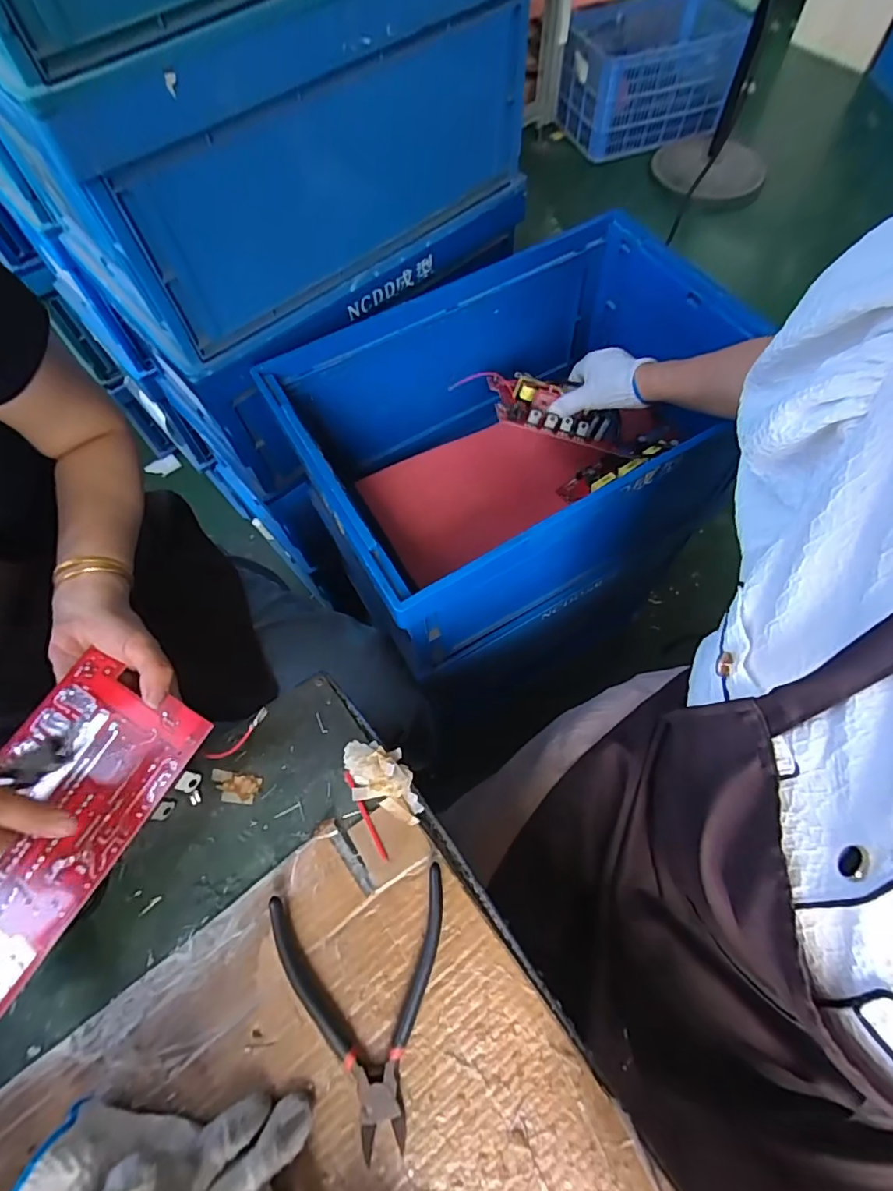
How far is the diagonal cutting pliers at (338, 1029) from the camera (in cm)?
32.7
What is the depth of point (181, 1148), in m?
0.254
